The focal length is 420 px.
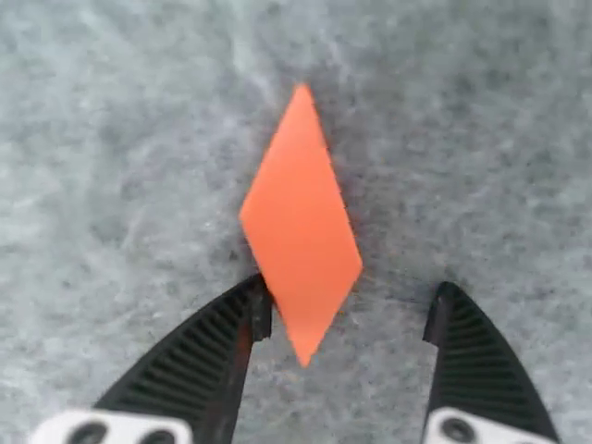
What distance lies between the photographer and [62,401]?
132mm

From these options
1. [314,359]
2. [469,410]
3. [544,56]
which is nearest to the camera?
[469,410]

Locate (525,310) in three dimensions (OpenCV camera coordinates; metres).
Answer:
(0.064, 0.026, 0.122)

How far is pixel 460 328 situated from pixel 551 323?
0.043m

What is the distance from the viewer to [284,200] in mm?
101

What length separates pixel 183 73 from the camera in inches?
4.01

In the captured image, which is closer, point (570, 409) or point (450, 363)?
point (450, 363)

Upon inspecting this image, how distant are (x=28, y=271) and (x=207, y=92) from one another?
0.239 feet

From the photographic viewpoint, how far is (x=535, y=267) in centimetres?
11.8

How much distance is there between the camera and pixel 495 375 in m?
0.087

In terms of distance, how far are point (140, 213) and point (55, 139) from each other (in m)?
0.028

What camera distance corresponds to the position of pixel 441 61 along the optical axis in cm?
10.1

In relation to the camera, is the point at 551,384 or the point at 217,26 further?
the point at 551,384

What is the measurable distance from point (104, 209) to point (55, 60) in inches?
1.50

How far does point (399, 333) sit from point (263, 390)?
46 millimetres

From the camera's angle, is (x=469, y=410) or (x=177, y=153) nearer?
(x=469, y=410)

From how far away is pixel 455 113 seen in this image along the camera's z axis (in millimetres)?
105

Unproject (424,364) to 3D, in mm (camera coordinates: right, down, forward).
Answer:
(36, 43, 128)

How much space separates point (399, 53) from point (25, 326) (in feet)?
0.425

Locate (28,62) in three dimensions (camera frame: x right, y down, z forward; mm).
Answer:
(-67, -39, 101)

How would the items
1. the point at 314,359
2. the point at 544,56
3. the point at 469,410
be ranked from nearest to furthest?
the point at 469,410
the point at 544,56
the point at 314,359

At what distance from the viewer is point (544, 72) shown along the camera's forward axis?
10.2cm

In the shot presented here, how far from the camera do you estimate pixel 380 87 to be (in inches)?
4.04
